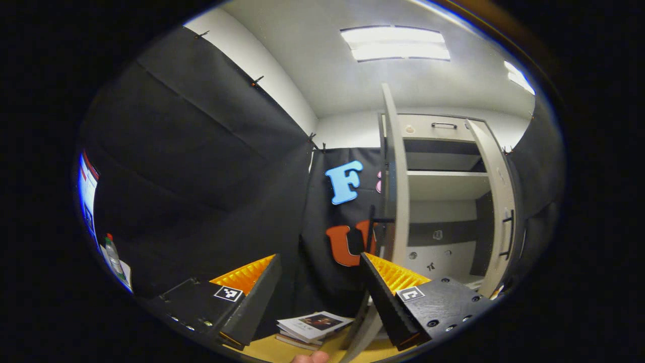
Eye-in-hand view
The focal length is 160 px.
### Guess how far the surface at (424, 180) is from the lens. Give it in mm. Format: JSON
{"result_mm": 428}

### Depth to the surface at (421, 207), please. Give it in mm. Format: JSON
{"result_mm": 569}

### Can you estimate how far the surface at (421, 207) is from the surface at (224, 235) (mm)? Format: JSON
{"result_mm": 768}

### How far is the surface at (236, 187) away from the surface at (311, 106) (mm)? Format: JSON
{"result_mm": 1777}

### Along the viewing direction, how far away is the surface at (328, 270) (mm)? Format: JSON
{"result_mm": 753}

